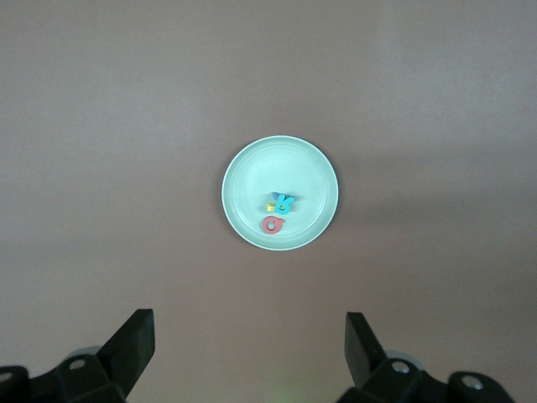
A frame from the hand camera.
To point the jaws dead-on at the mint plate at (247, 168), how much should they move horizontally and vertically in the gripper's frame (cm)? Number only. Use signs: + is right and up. [-3.1, 9.0]
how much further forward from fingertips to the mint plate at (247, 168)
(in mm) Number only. 415
